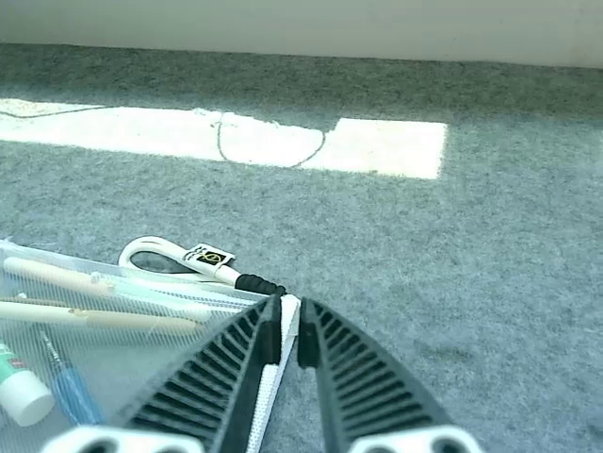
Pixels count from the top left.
Identify the one closer to the camera: the point at x=576, y=129 or the point at x=557, y=335. Return JSON. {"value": "point at x=557, y=335"}
Which is farther from the spot the photo was taken from, the point at x=315, y=258 or the point at x=124, y=383? Return JSON. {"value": "point at x=315, y=258"}
distance camera the point at x=10, y=210
Answer in centimetres. Return JSON. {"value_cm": 32.8}
For this image, is the point at x=317, y=423 less than 9 centimeters away from the camera? Return JSON. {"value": false}
